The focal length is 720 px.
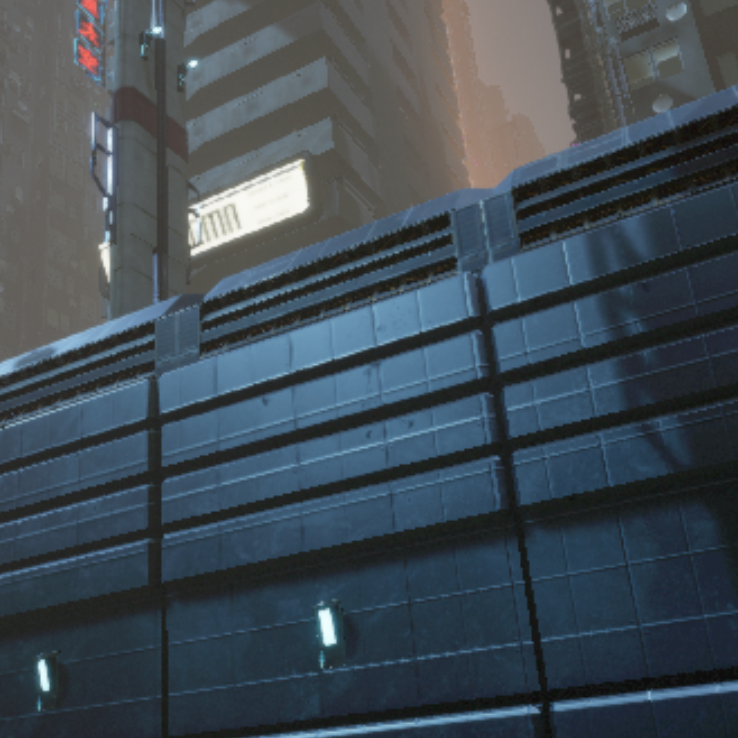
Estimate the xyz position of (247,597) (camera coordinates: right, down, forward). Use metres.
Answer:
(-1.77, 3.48, 10.89)

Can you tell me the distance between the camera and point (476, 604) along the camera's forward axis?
9029 mm

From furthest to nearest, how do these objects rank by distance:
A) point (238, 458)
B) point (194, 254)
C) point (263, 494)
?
point (194, 254)
point (238, 458)
point (263, 494)

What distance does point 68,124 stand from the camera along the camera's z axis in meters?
58.1

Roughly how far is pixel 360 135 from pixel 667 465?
27700mm

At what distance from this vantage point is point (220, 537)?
1123cm

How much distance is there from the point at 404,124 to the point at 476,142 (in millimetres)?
32781

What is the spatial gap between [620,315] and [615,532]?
282 cm

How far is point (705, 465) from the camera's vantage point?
7924 mm

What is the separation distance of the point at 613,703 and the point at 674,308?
192 inches

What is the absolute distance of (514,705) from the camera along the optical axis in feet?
28.1

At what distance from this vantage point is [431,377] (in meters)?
10.2

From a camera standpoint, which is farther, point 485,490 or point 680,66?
point 680,66

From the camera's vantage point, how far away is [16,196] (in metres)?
54.0

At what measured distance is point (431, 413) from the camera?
32.9 feet

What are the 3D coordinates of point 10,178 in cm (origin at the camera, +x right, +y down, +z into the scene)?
(-2352, -1237, 5398)

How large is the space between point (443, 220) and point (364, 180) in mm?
20308

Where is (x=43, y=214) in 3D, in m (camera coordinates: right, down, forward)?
(-21.32, -9.99, 53.43)

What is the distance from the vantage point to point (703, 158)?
9.65 metres

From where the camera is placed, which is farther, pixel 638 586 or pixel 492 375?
pixel 492 375

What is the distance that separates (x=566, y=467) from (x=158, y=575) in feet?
22.5

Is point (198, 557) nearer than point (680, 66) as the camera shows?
Yes

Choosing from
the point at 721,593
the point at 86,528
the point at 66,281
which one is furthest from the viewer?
the point at 66,281
